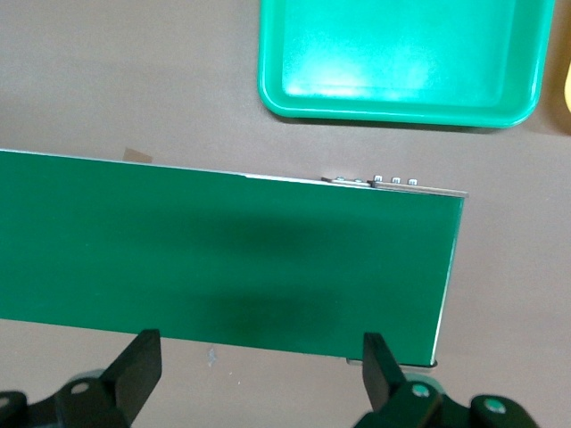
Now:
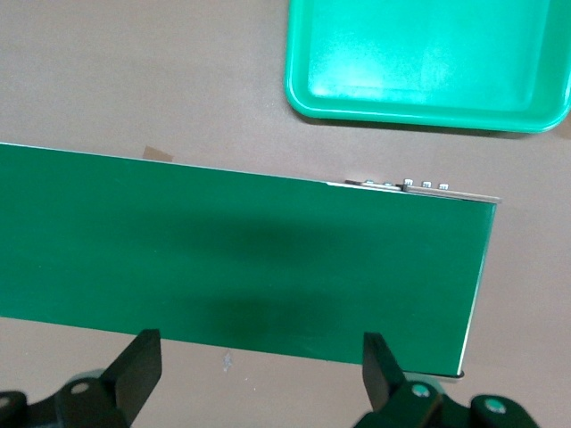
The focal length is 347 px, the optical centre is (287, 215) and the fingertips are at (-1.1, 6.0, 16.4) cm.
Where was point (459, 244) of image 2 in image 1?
[429, 238]
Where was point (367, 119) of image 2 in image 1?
[340, 117]
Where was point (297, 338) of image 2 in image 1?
[288, 333]
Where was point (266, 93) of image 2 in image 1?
[241, 93]
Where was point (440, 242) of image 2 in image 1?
[410, 236]
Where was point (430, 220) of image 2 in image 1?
[399, 215]
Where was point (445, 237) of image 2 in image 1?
[415, 231]
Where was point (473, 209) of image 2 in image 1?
[440, 204]
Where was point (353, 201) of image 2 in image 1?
[332, 198]
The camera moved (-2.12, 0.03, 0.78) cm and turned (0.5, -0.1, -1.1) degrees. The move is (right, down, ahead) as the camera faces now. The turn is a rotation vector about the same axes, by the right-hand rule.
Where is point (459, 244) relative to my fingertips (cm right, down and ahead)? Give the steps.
Match in image 1: (429, 238)
Lens distortion: small
With the camera's turn undone = (429, 238) rotated by (-0.5, 0.1, 1.1) degrees = (429, 244)
Parallax in x = 429 − 459 = -30 px
Pixels from centre = 429 − 287 = 142 px
Depth = (focal length × move right − pixels from centre × move ahead) / parallax = (347 × (-2.12) − 142 × 0.78) / (-30) = (-735.64 − 110.76) / (-30) = -846.4 / (-30) = 28.2 cm
Right of the camera = (x − centre x) × depth / focal length = (459 − 287) × 28.2 / 347 = 14.0 cm
Down from the camera = (y − centre y) × depth / focal length = (244 − 215) × 28.2 / 347 = 2.4 cm
Offset = (right, down, depth) − fingertips = (14.0, 2.4, 28.2) − (-1.1, 6.0, 16.4) = (15.1, -3.6, 11.8) cm
Between the fingers? no
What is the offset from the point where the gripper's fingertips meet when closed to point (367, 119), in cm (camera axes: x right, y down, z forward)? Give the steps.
Match in image 1: (340, 117)
Lens distortion: small
With the camera's turn undone = (340, 117) rotated by (-0.5, 0.1, 1.1) degrees = (342, 121)
Parallax in x = 342 − 367 = -25 px
Pixels from centre = 342 − 287 = 55 px
Depth = (focal length × move right − pixels from centre × move ahead) / parallax = (347 × (-2.12) − 55 × 0.78) / (-25) = (-735.64 − 42.9) / (-25) = -778.54 / (-25) = 31.1 cm
Right of the camera = (x − centre x) × depth / focal length = (367 − 287) × 31.1 / 347 = 7.2 cm
Down from the camera = (y − centre y) × depth / focal length = (119 − 215) × 31.1 / 347 = -8.6 cm
Offset = (right, down, depth) − fingertips = (7.2, -8.6, 31.1) − (-1.1, 6.0, 16.4) = (8.3, -14.6, 14.7) cm
Between the fingers? no
